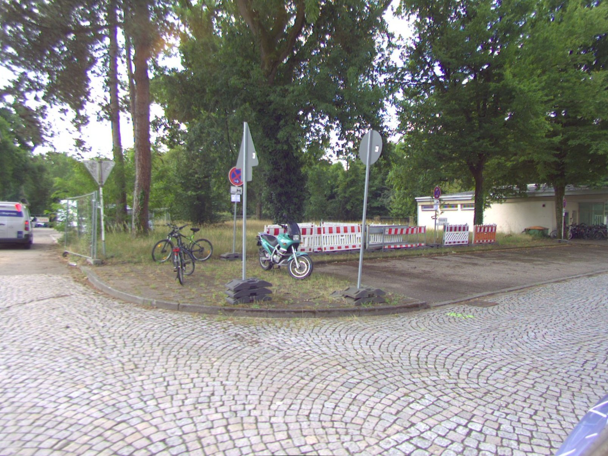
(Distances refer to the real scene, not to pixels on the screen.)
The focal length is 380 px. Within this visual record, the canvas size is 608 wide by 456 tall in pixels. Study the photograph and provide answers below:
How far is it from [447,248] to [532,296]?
946 cm

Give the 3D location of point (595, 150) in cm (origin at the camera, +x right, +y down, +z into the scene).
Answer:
(1603, -411, 2093)

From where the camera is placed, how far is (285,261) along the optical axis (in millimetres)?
9288

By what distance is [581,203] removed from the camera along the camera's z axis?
3425 centimetres

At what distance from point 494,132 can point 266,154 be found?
11.4 m

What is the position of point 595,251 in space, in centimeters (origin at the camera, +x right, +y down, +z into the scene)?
(1457, 112, 1909)

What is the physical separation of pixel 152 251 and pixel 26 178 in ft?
267

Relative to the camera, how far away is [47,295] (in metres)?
7.15

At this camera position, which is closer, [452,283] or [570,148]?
[452,283]

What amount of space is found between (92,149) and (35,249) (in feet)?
16.2

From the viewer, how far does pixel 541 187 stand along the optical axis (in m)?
32.3

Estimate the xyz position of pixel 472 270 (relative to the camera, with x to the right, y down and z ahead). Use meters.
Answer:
(5.18, 1.26, 11.71)

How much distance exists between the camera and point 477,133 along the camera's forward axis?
18915 mm

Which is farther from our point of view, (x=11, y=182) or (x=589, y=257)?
(x=11, y=182)

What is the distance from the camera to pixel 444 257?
15.3 m

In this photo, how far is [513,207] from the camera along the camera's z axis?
33983 millimetres

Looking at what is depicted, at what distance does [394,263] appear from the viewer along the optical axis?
42.8ft

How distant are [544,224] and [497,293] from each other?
28297 mm

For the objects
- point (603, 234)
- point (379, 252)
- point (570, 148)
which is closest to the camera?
point (379, 252)

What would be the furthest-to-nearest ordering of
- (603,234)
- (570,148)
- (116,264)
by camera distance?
1. (603,234)
2. (570,148)
3. (116,264)

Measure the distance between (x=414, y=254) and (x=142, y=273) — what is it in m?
10.6

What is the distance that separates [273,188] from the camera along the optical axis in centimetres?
1644

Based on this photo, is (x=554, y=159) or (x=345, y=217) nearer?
(x=554, y=159)
